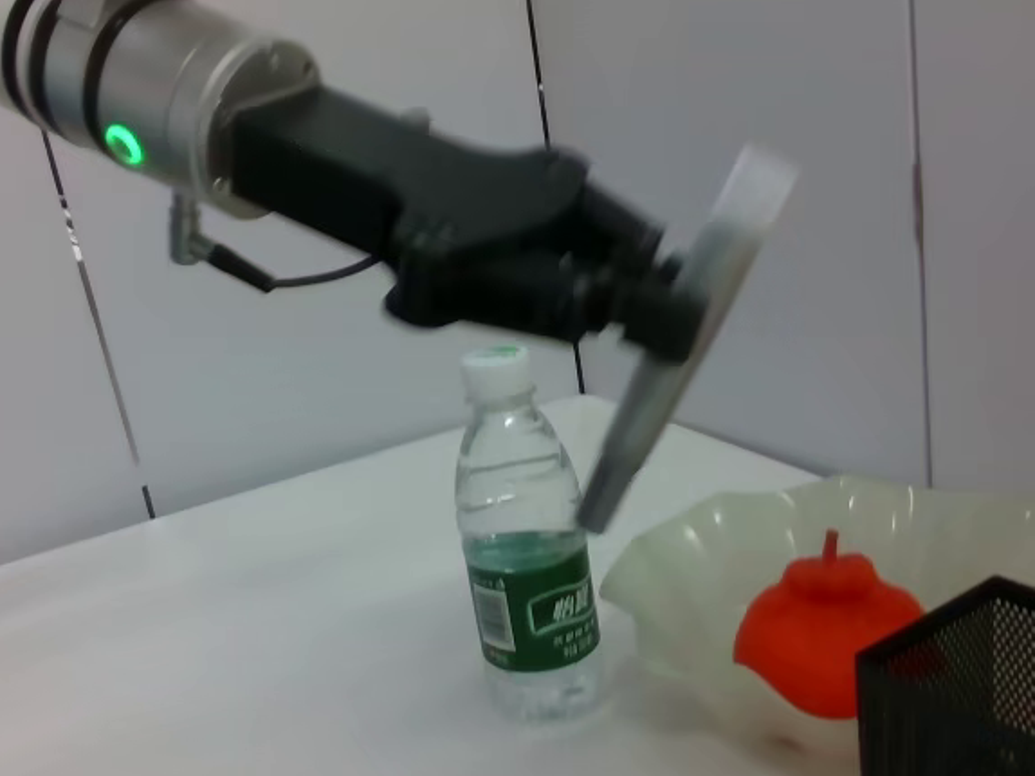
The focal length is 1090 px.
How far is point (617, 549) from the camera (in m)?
0.700
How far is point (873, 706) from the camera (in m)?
0.334
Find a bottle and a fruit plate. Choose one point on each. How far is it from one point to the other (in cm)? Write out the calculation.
Bottle: pixel (516, 491), depth: about 49.5 cm
Fruit plate: pixel (687, 578), depth: about 57.3 cm
Offset in the image plane: about 10.5 cm
Depth offset = 57.3 - 49.5 = 7.8 cm
Total distance = sqrt(offset in the image plane^2 + depth offset^2) = sqrt(10.5^2 + 7.8^2) = 13.1 cm
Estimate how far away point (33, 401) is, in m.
0.860
